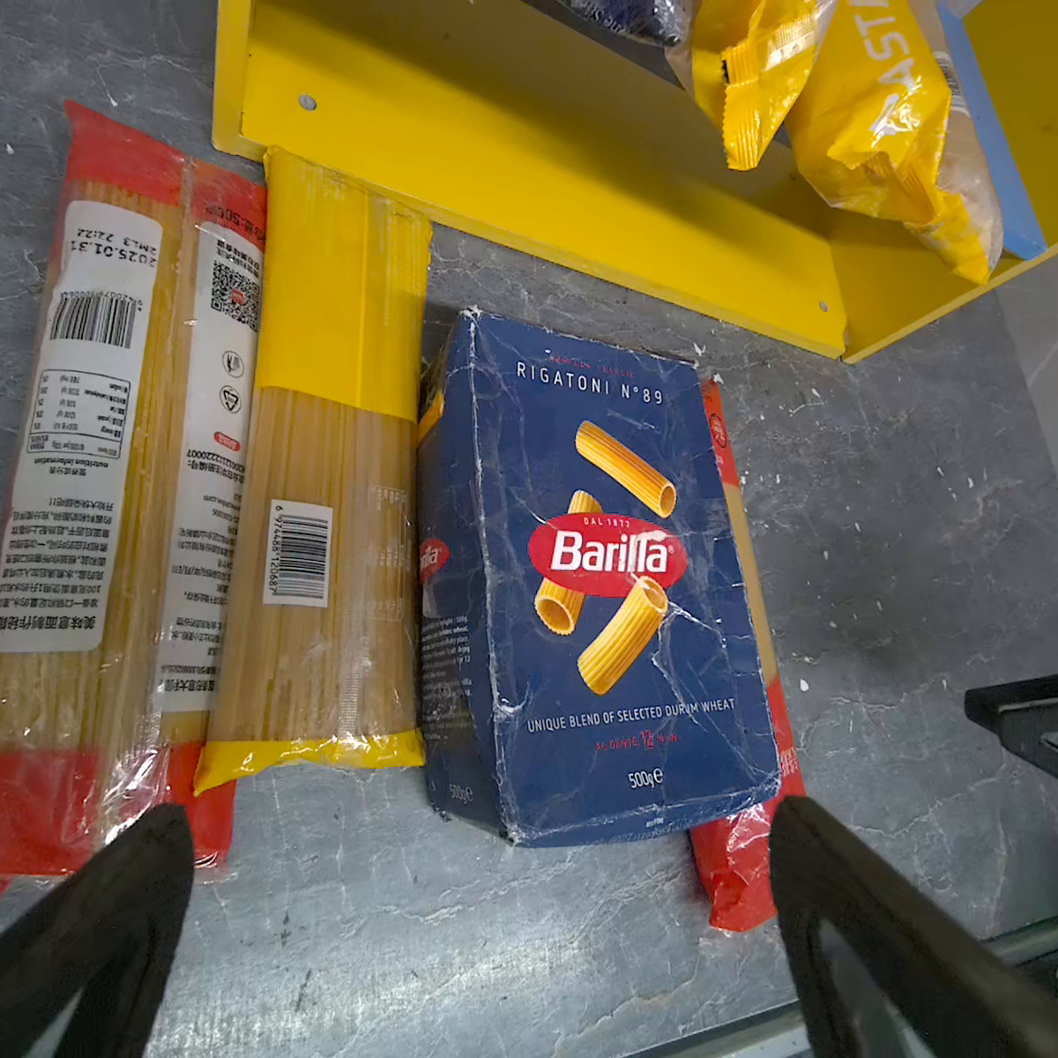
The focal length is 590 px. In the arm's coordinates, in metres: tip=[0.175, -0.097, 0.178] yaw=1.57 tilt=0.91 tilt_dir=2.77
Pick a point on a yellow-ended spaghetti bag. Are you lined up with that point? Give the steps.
Yellow-ended spaghetti bag: pixel (745, 56)
Going straight down, the gripper lands at: (300, 788)
Gap right in the picture ~ 0.121 m
Gap up in the picture ~ 0.254 m
Picture right, in the arm's axes = (cos(yaw), sin(yaw)) = (cos(1.57), sin(1.57)) = (0.001, 1.000)
Picture up, in the arm's axes = (-sin(yaw), cos(yaw)) = (-1.000, 0.001)
Move = gap right * picture right + gap up * picture up = 0.121 * (0.001, 1.000) + 0.254 * (-1.000, 0.001) = (-0.254, 0.121) m
Goal = tip + move = (0.175, -0.097) + (-0.254, 0.121) = (-0.079, 0.024) m
Length of the move = sqrt((-0.254)**2 + 0.121**2) = 0.281 m
Lined up (within 0.02 m)? 0.281 >= 0.02, so no
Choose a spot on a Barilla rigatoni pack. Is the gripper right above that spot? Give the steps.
Barilla rigatoni pack: pixel (592, 692)
Going straight down, the gripper lands at: (300, 788)
Gap right in the picture ~ 0.103 m
Gap up in the picture ~ 0.033 m
Picture right, in the arm's axes = (cos(yaw), sin(yaw)) = (cos(1.57), sin(1.57)) = (0.001, 1.000)
Picture up, in the arm's axes = (-sin(yaw), cos(yaw)) = (-1.000, 0.001)
Move = gap right * picture right + gap up * picture up = 0.103 * (0.001, 1.000) + 0.033 * (-1.000, 0.001) = (-0.033, 0.103) m
Goal = tip + move = (0.175, -0.097) + (-0.033, 0.103) = (0.142, 0.006) m
Length of the move = sqrt((-0.033)**2 + 0.103**2) = 0.108 m
Lined up (within 0.02 m)? 0.108 >= 0.02, so no
